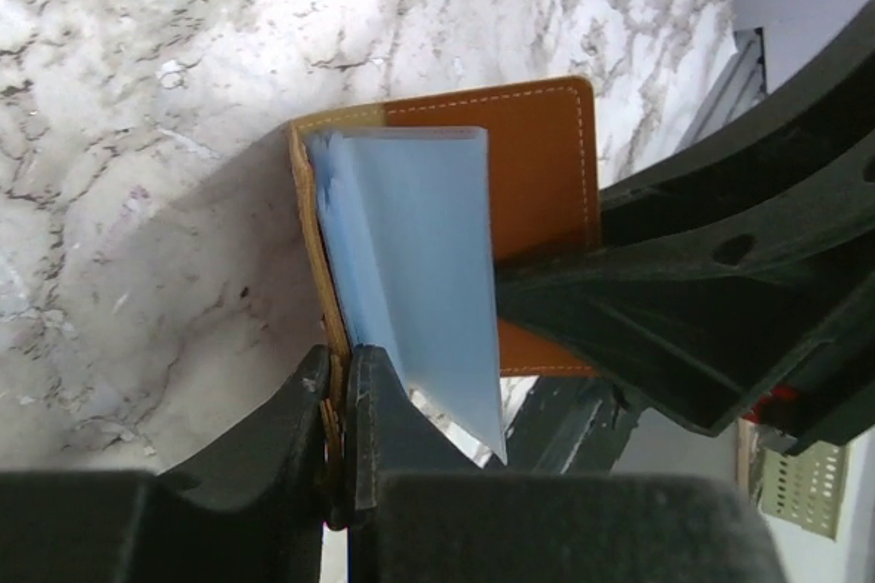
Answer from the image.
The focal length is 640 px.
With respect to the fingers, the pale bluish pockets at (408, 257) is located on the right.
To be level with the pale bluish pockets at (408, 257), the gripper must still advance 0.02 m.
